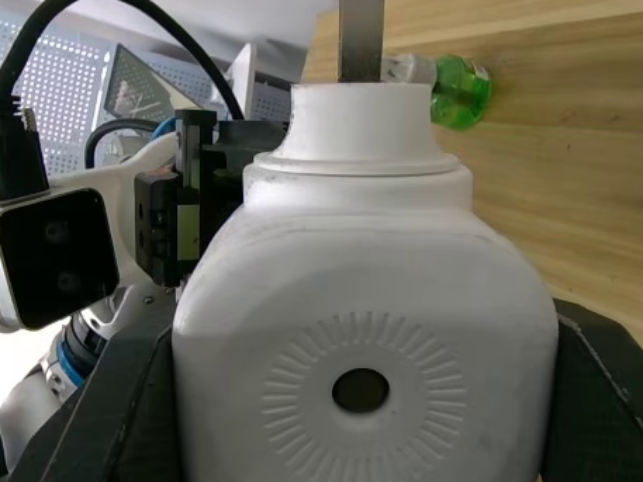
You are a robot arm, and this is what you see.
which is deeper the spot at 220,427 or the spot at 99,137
The spot at 99,137

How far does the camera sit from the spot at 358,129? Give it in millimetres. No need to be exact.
78 mm

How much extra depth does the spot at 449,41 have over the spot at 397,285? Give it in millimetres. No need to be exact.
364 mm

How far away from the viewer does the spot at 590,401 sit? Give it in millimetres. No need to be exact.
73 mm

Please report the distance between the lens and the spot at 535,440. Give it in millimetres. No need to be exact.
83 mm

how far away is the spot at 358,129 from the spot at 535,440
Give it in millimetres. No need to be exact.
53 mm

